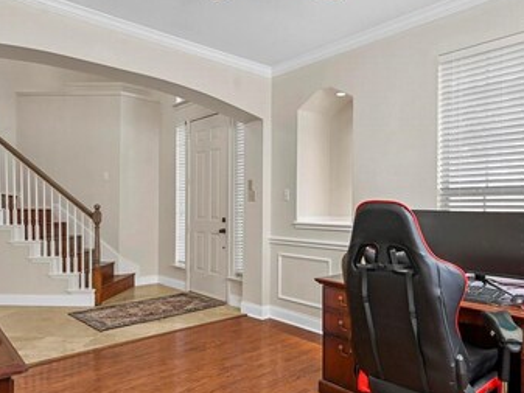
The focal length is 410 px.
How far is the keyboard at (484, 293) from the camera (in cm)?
211.0
